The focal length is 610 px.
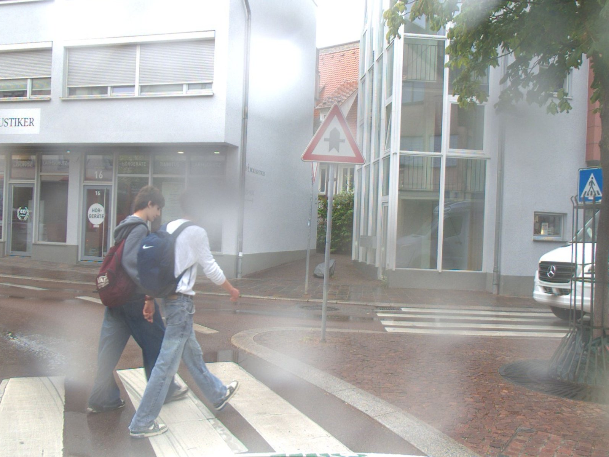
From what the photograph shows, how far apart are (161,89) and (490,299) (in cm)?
985

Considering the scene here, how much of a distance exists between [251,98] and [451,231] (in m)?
7.51

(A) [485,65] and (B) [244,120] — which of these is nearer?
(A) [485,65]

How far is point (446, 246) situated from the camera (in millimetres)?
20102

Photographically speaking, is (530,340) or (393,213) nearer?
(530,340)

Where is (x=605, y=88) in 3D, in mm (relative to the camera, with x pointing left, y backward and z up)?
(-3722, -7697, 1652)

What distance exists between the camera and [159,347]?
15.0ft

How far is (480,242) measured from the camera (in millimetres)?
17886

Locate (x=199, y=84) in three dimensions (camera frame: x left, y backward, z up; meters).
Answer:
(2.77, -16.11, 3.61)

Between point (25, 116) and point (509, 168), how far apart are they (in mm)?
13390

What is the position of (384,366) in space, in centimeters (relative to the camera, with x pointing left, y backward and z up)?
(-87, -677, -144)

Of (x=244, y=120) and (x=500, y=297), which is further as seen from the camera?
(x=244, y=120)

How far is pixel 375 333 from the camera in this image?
8766mm

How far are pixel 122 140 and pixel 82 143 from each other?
1282 mm

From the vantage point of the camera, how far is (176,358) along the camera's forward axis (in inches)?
177

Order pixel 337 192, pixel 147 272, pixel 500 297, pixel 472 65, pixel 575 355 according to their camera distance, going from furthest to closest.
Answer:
pixel 337 192 → pixel 500 297 → pixel 472 65 → pixel 575 355 → pixel 147 272

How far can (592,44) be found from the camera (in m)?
5.29

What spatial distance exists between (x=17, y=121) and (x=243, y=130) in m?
6.66

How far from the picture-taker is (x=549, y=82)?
22.1 ft

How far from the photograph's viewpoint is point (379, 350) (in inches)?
301

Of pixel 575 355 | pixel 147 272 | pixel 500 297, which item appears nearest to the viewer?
pixel 147 272

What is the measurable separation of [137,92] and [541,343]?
12.2 meters

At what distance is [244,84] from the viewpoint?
655 inches
